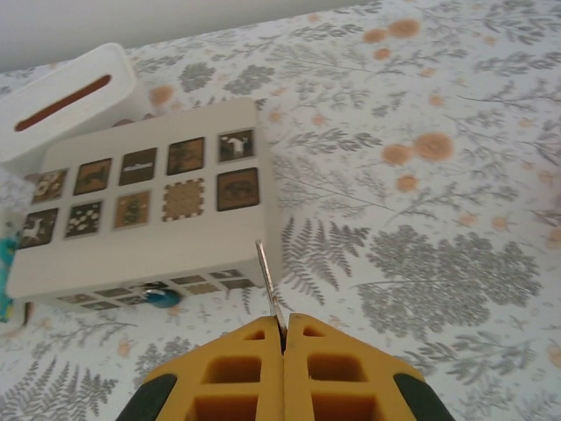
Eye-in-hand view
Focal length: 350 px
[request] I need to know which is nearer the camera, the point at column 487, row 59 or the point at column 236, row 71.
[reply] point at column 487, row 59
[request] Distance of the point at column 353, row 335 from the lens in inches? Number only.
[reply] 12.0
[request] Which is nearer to us in this shot, the point at column 181, row 396 or the point at column 358, row 275?
[reply] point at column 181, row 396
[request] What's the distance to the point at column 160, row 317 from the camera position in inches? Number only.
[reply] 13.9
[request] Length of the straight line joining the point at column 353, row 335 and the point at column 49, row 164 in inches? Number only.
[reply] 14.2
